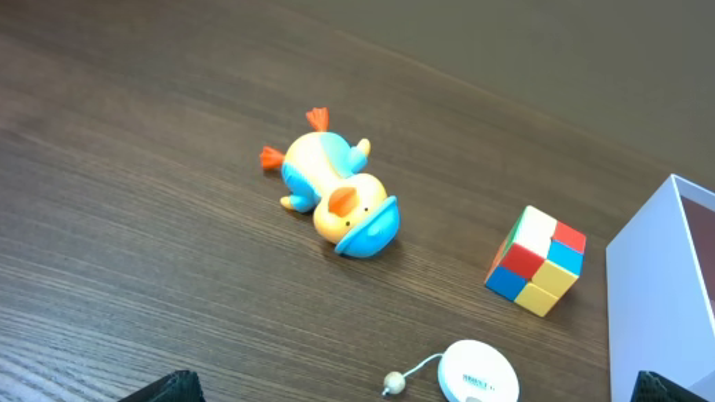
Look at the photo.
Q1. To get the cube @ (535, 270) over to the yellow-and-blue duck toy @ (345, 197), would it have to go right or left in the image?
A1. Left

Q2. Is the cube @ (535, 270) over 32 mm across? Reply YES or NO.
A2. YES

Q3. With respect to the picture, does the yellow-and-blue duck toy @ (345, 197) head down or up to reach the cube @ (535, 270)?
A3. Down

